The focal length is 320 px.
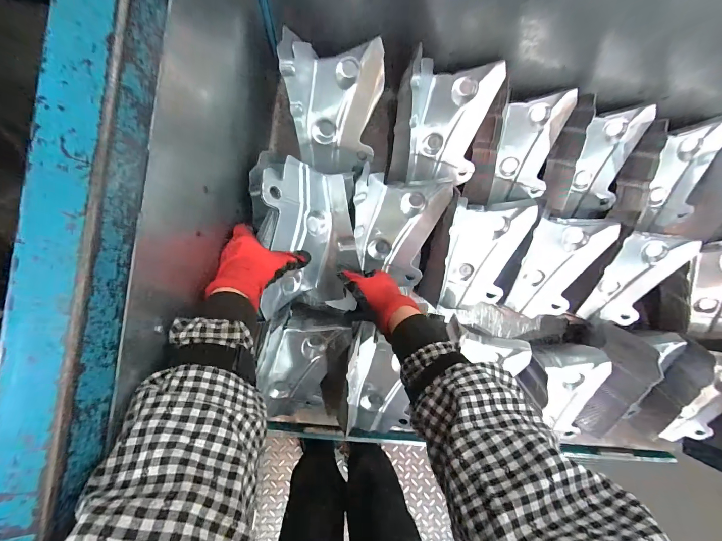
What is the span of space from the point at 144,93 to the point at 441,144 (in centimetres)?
42.3

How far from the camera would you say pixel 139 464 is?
18.6 cm

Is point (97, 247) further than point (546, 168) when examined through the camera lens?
No

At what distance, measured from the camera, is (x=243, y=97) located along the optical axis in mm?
402

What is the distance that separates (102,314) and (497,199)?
573 millimetres

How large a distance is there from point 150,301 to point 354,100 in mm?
387

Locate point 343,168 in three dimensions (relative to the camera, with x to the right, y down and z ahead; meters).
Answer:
(-0.030, -0.169, 0.528)

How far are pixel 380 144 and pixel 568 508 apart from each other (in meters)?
0.578

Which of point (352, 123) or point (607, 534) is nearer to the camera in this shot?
point (607, 534)

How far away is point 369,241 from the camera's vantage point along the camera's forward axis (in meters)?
0.508

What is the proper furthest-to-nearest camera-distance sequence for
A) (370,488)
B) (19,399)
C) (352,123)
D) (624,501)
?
(370,488)
(352,123)
(624,501)
(19,399)

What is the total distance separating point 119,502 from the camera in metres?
0.169

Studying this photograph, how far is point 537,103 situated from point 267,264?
50.2 centimetres

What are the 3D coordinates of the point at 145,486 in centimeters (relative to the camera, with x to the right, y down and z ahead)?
(-11.9, 12.0, 17.6)

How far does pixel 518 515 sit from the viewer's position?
18.9 cm

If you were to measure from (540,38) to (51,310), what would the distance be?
64.8cm

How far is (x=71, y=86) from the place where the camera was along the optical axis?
173 mm

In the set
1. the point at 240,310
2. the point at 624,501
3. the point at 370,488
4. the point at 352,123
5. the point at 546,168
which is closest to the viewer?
the point at 624,501

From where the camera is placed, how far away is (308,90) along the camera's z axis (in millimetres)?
489

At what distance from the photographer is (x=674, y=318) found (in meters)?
0.605

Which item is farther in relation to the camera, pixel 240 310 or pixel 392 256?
pixel 392 256

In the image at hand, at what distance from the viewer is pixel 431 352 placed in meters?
0.307

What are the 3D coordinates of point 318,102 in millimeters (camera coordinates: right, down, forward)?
(-65, -257, 487)
